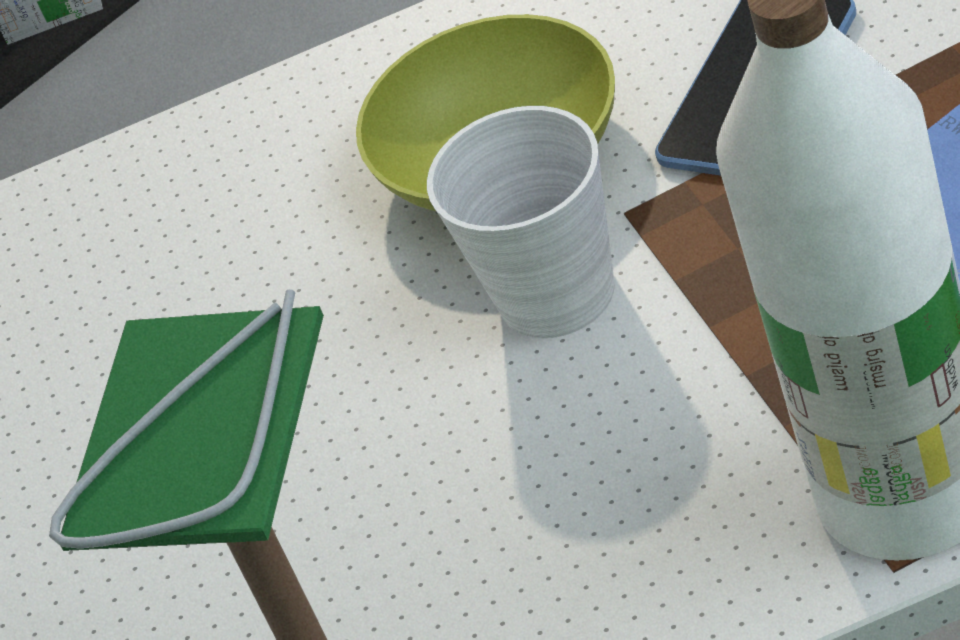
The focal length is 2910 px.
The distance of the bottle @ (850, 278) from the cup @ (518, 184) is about thirty-four centimetres.
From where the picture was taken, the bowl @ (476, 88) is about one hundred sixty-five centimetres away.
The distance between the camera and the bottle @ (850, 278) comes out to one hundred twenty-two centimetres.
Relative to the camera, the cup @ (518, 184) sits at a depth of one hundred fifty-two centimetres.
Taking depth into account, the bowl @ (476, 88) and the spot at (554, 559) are thirty-four centimetres apart.
